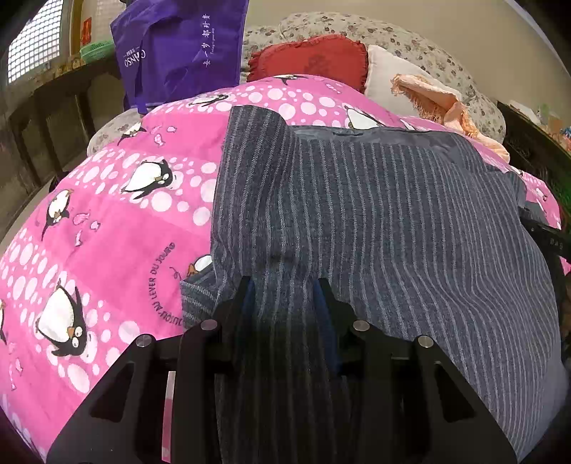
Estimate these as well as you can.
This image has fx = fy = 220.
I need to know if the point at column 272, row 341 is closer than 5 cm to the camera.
no

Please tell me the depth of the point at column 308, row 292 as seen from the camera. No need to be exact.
12 cm

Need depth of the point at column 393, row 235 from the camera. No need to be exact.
14 cm

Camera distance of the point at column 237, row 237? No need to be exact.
13 cm

